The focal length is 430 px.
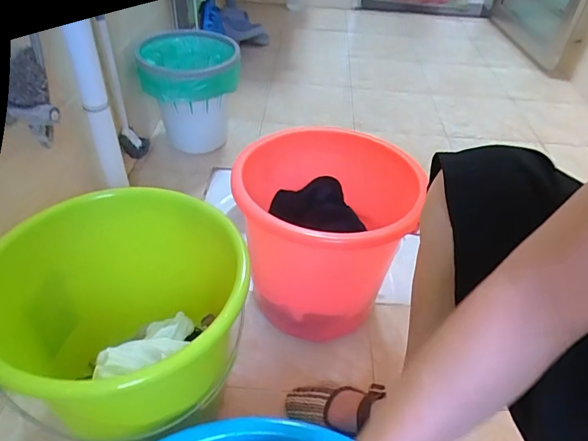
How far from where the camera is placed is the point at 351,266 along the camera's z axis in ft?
2.067

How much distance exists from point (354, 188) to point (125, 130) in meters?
0.592

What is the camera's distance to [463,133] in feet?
4.724

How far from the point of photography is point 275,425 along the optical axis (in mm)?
525

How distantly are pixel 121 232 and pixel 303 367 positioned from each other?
15.09 inches

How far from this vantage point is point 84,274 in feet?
2.116

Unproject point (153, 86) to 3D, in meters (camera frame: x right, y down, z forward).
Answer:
(-0.339, -0.323, 1.038)

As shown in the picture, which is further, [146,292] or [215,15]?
[215,15]

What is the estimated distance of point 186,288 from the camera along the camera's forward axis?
678 mm

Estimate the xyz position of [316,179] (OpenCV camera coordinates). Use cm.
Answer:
(4.4, -8.3, 86.6)

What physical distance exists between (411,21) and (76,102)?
1.760 meters

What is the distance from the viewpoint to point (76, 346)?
0.670m

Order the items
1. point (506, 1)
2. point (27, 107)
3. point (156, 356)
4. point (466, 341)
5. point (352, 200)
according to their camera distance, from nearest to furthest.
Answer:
point (466, 341)
point (156, 356)
point (27, 107)
point (352, 200)
point (506, 1)

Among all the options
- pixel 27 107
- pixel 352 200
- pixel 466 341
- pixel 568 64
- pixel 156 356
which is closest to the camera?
pixel 466 341

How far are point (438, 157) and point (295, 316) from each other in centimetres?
40.5

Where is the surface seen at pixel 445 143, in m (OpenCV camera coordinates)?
(0.492, -0.249, 1.396)

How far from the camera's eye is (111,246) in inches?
24.85

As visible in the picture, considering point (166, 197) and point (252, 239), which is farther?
point (252, 239)

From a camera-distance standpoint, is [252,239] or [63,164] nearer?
[252,239]

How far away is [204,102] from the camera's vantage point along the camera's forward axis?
110.2 cm

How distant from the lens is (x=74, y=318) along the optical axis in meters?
0.661

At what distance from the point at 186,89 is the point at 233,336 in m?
0.694

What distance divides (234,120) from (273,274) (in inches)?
30.36
